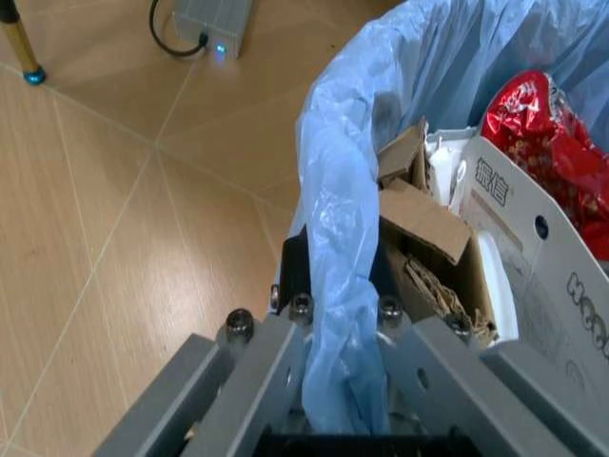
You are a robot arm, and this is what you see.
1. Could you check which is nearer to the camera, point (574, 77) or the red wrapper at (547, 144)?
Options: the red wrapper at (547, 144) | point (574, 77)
the red wrapper at (547, 144)
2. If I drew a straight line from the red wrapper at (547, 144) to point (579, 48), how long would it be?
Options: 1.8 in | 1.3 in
1.8 in
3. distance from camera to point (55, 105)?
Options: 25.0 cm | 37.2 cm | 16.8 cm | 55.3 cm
55.3 cm
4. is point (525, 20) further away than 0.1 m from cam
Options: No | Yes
Yes
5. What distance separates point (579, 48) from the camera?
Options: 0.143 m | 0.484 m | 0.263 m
0.143 m
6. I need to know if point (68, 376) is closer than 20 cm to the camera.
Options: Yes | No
No
